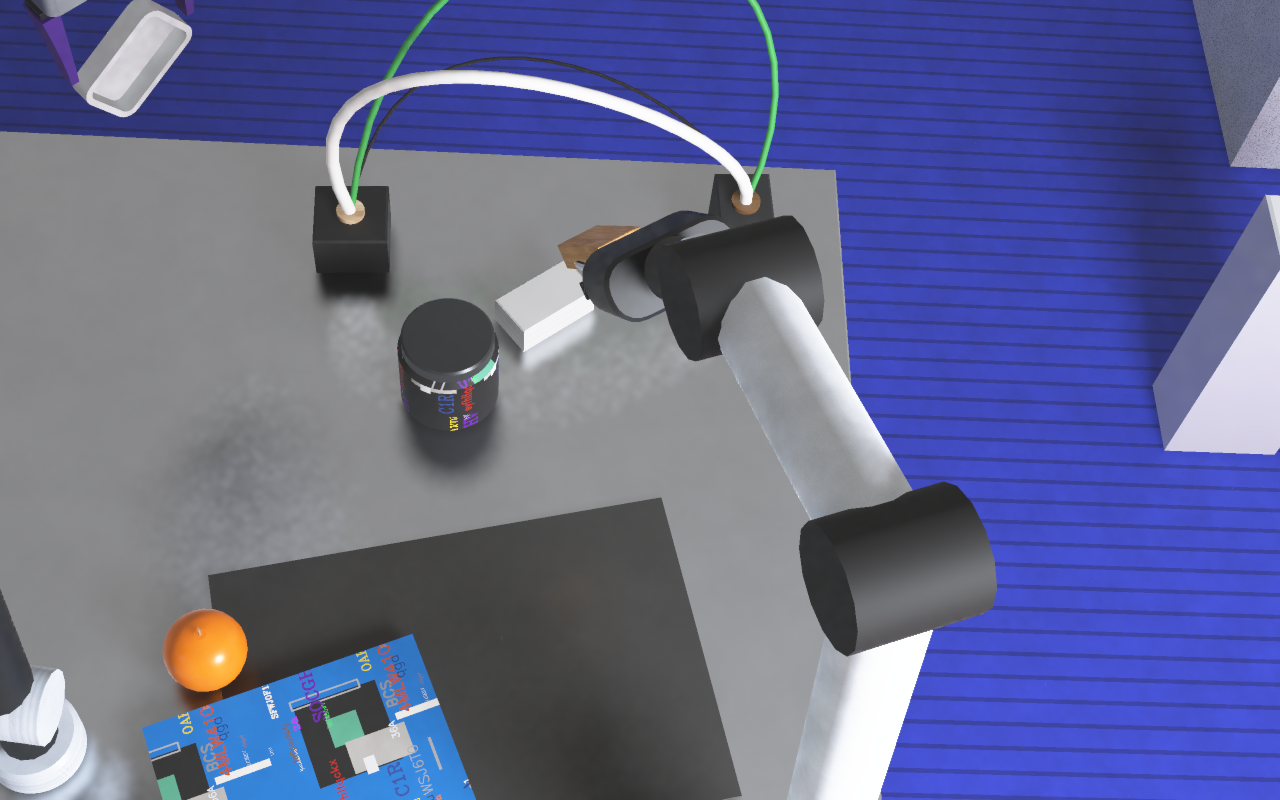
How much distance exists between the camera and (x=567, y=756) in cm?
144.2

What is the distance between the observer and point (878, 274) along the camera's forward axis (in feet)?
9.191

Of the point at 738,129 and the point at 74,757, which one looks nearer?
the point at 74,757

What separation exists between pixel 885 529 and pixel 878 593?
0.109 feet

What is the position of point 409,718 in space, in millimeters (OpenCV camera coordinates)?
(-187, 258, 1429)

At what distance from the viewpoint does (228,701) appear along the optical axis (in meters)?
1.426

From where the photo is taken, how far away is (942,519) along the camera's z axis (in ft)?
2.910

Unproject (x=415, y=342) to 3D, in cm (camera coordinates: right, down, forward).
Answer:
(-19.6, -5.0, 153.5)

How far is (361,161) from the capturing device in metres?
1.626

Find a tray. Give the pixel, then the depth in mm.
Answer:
[132,57], 1418 mm

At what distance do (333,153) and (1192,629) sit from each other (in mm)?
1515

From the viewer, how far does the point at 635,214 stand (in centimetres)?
174.5

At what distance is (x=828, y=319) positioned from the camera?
1.694 metres

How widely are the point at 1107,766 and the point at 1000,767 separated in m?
0.148

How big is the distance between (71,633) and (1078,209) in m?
1.933

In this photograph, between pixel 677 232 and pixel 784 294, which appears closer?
pixel 784 294

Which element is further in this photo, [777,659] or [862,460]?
[777,659]

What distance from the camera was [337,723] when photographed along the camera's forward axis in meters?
1.423
